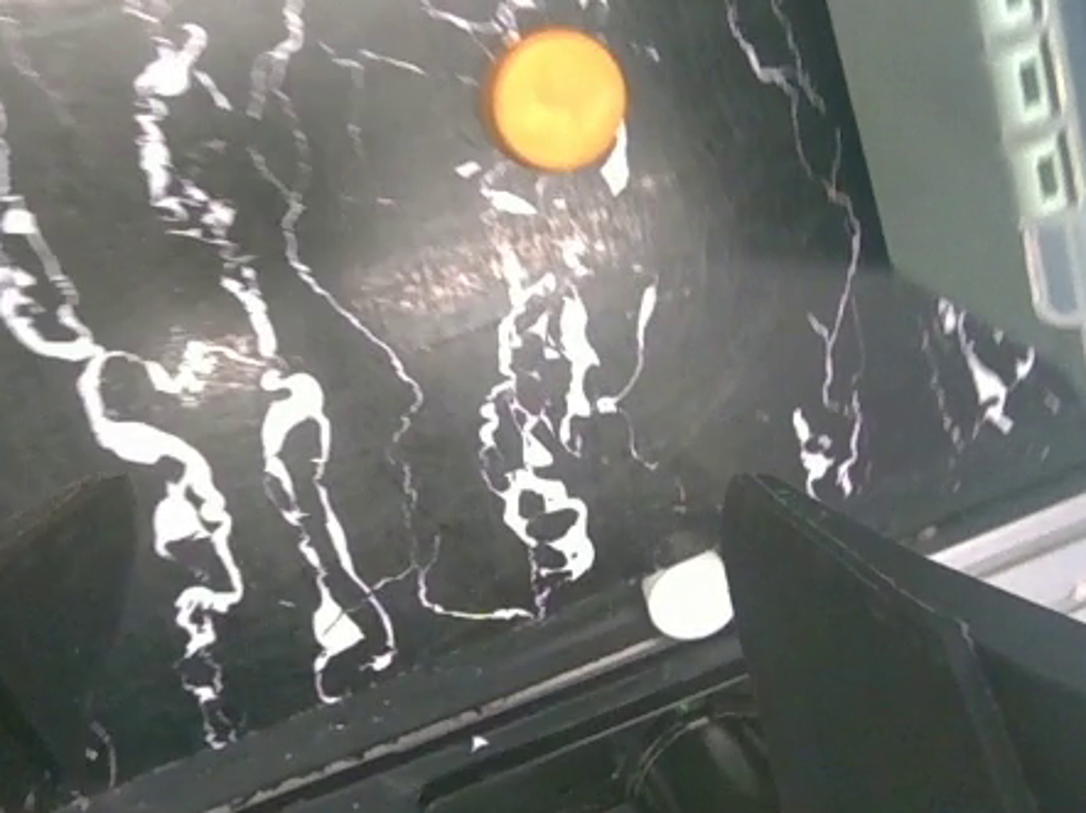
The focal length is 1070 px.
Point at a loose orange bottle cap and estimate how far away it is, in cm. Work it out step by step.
Location: (554, 99)
Edge pixels: (482, 100), (627, 100)
Span in the image = 627 − 482 = 145 px
True span ≈ 4.1 cm
Distance from the camera = focal length × true span / span in the image = 1070 × 4.1 / 145 = 30.3 cm
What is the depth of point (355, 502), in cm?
33.0
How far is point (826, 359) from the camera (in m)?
0.348
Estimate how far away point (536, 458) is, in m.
0.337
